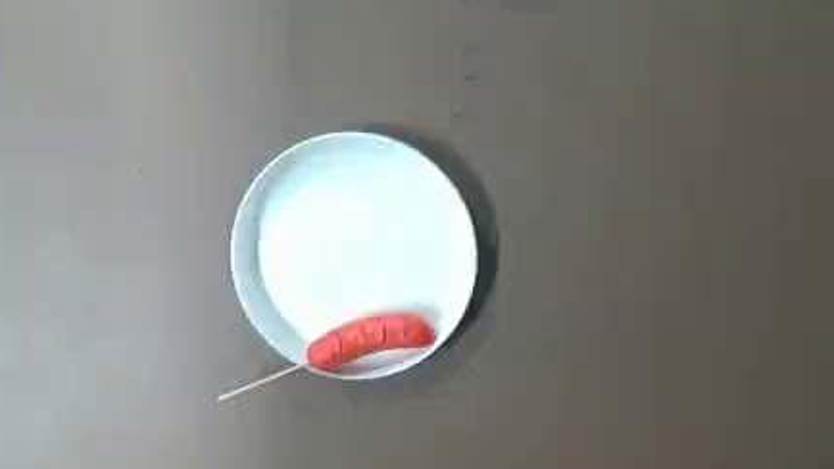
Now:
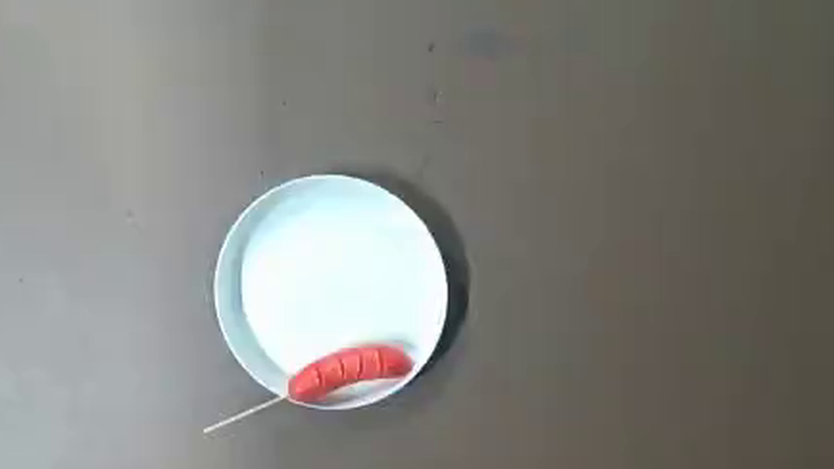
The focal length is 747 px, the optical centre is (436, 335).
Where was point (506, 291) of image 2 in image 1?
[538, 260]
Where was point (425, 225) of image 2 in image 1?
[455, 189]
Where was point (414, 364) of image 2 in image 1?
[438, 334]
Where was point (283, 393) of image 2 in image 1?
[301, 360]
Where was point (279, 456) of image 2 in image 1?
[296, 426]
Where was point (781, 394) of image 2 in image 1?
[821, 376]
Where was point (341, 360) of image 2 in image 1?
[363, 328]
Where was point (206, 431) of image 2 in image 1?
[219, 399]
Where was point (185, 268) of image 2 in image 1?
[200, 227]
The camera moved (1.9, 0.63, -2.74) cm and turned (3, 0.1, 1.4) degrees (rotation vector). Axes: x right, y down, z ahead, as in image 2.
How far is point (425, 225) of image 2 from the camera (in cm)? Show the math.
Match in image 1: (455, 189)
Lens distortion: small
Corrected for the turn = (455, 189) rotated by (-3, -0.1, -1.4) degrees = (450, 229)
Disparity in x = 450 - 425 = 25 px
Pixels from centre = 450 - 436 = 14 px
Depth = (focal length * move right - pixels from centre * move ahead) / disparity = (747 * 1.9 - 14 * (-2.74)) / 25 = (1419.3 - (-38.36)) / 25 = 1457.66 / 25 = 58.3 cm
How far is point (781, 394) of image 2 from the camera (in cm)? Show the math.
Match in image 1: (821, 376)
Lens distortion: small
Corrected for the turn = (821, 376) rotated by (-3, -0.1, -1.4) degrees = (822, 406)
Disparity in x = 822 - 781 = 41 px
Pixels from centre = 822 - 436 = 386 px
Depth = (focal length * move right - pixels from centre * move ahead) / disparity = (747 * 1.9 - 386 * (-2.74)) / 41 = (1419.3 - (-1057.64)) / 41 = 2476.94 / 41 = 60.4 cm
